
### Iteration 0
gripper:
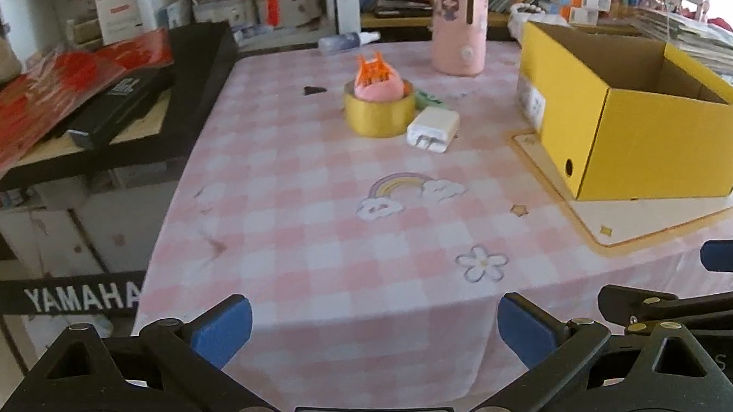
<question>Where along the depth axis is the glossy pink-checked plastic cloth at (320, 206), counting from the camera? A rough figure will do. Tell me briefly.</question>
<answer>36 centimetres or so.</answer>

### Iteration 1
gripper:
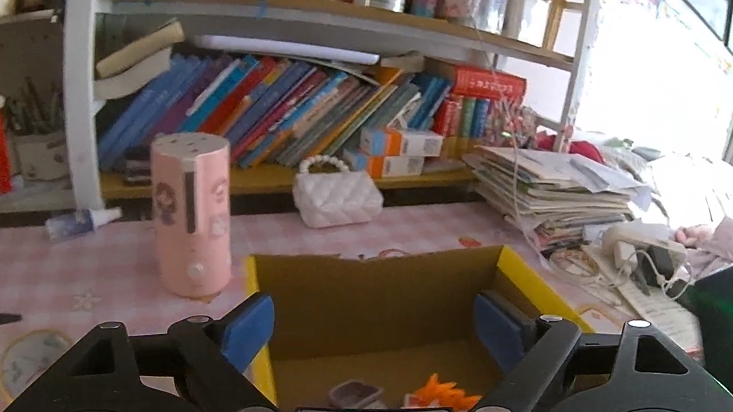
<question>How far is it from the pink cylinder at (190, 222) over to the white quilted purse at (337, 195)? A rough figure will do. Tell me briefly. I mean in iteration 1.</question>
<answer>27 centimetres</answer>
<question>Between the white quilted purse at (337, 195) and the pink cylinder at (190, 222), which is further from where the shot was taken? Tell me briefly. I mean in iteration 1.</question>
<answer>I'd go with the white quilted purse.</answer>
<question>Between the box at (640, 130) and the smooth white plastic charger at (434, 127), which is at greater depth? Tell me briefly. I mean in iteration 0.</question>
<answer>the smooth white plastic charger</answer>
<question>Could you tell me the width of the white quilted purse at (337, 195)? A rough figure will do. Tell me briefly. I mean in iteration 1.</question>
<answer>About 13 centimetres, judging by the image.</answer>
